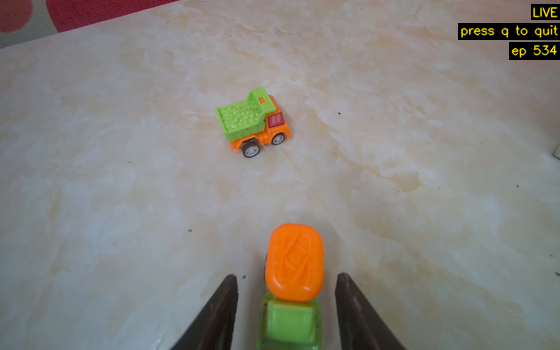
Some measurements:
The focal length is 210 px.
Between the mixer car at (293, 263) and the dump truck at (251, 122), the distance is 8.9 cm.
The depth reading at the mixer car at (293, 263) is 8.7 cm.
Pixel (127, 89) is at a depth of 20.2 cm.
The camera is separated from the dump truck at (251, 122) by 13.9 cm.
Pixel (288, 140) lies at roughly 16.4 cm from the camera.
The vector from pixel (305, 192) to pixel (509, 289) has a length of 12.0 cm.
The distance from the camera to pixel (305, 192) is 14.2 cm.
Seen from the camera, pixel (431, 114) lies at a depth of 17.2 cm.
